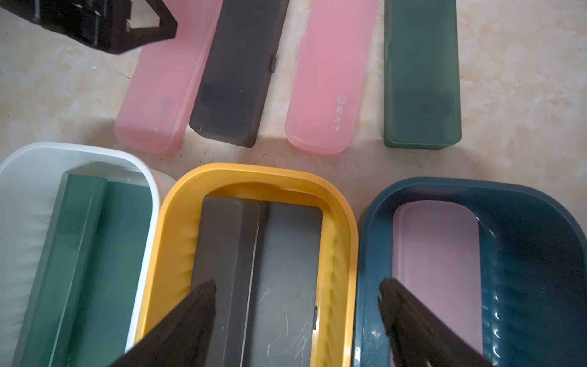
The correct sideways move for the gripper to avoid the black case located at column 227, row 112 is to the right.
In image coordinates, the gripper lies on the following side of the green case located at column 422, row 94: left.
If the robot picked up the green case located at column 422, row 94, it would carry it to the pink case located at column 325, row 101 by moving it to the left in the frame.
